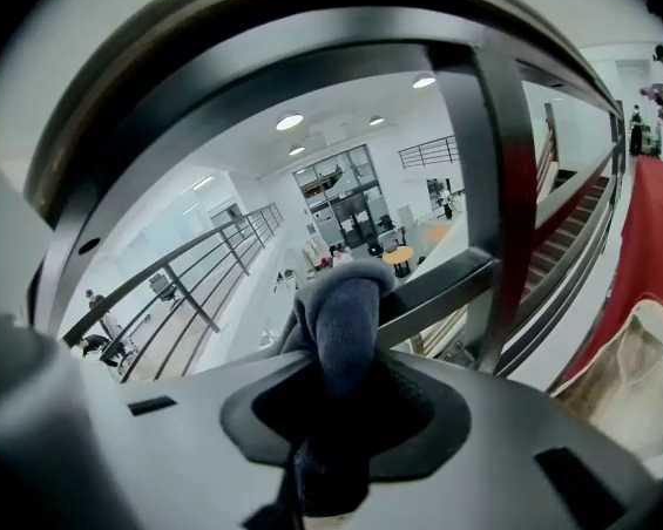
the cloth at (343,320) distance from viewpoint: 0.11 meters.
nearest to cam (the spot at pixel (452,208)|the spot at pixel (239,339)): The spot at pixel (239,339).
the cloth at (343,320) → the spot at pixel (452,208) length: 9.87 meters.
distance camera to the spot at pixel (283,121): 2.80 meters.
